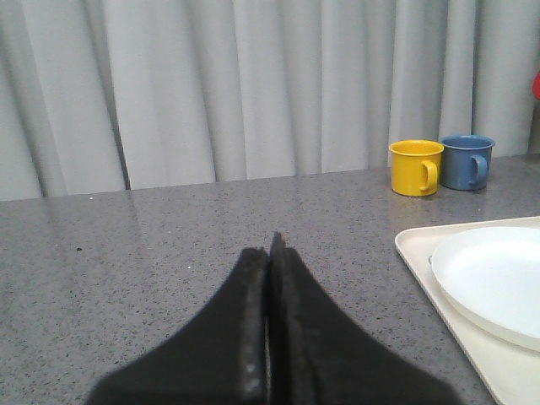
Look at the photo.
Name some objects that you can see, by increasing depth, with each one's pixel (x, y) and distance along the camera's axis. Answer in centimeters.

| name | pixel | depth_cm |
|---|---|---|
| beige tray | [510, 372] | 30.8 |
| white plate | [491, 275] | 42.3 |
| yellow mug | [416, 164] | 60.4 |
| blue mug | [466, 159] | 61.3 |

